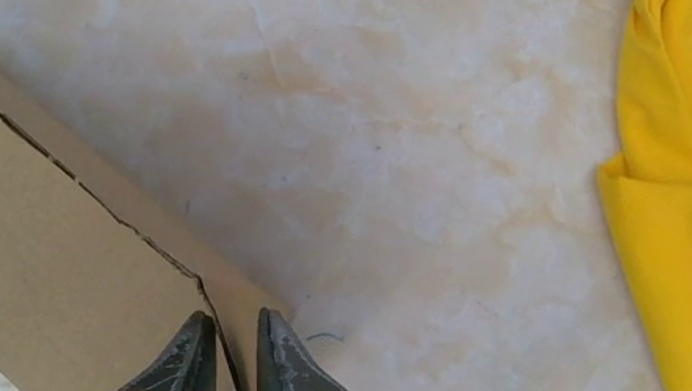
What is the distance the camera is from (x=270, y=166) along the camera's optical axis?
0.379m

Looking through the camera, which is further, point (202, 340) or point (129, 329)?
point (129, 329)

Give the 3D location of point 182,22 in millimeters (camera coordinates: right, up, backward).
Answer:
(-98, 103, -398)

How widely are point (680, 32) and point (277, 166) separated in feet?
0.731

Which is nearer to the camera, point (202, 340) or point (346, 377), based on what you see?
point (202, 340)

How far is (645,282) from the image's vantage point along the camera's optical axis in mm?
350

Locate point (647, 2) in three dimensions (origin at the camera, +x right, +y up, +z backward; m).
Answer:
(0.151, 0.098, -0.372)

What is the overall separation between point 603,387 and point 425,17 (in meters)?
0.222

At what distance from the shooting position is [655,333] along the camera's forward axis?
35.0 cm

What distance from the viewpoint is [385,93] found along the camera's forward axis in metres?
0.392

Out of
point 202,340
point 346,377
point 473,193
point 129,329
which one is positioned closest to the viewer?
point 202,340

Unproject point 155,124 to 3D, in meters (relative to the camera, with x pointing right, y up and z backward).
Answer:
(-0.110, 0.041, -0.383)

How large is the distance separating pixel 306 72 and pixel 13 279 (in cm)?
24.7

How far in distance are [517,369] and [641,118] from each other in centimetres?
14.5

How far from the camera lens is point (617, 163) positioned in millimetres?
382

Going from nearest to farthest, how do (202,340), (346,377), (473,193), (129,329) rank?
(202,340)
(129,329)
(346,377)
(473,193)

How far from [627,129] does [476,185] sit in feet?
0.267

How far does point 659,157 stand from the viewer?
0.369 m

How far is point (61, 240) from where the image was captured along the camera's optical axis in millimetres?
175

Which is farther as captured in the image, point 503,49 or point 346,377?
point 503,49

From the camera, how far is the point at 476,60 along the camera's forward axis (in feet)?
1.307

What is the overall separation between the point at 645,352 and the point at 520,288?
0.069m

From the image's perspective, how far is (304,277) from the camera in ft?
1.200
